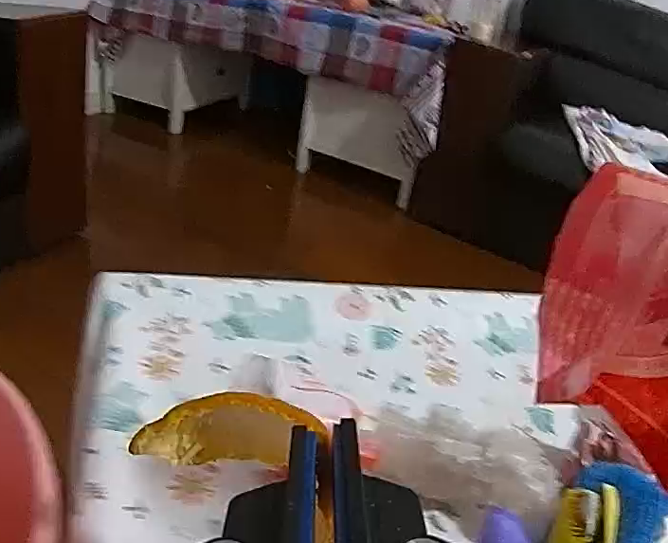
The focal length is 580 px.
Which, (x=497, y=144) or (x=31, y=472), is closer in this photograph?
(x=31, y=472)

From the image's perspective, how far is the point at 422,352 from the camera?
14.70 inches

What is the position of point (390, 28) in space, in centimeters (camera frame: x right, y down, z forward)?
(15.4, -65.2, 147.0)

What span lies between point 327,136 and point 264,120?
1.834ft

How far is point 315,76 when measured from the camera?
1.628 meters

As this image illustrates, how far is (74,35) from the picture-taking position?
3.371 ft

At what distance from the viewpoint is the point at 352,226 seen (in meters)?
1.581

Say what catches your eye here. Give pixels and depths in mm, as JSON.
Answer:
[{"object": "checked cloth", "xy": [282, 27], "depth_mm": 1598}, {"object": "wrapper", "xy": [661, 311], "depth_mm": 168}, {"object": "purple scrap", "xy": [510, 538], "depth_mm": 221}]

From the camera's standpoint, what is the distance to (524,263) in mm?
1507

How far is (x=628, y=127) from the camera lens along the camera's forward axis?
1.491 m

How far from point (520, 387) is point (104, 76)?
6.942 feet

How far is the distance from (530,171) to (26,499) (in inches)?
53.74

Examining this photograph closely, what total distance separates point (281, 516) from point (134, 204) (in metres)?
1.526

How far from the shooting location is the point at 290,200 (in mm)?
1665

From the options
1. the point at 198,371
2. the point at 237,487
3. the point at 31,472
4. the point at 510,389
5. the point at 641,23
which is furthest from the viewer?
the point at 641,23

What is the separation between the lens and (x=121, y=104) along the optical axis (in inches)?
83.36

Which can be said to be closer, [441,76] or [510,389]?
[510,389]

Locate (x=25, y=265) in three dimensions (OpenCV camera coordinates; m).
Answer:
(-0.687, -0.017, 1.171)
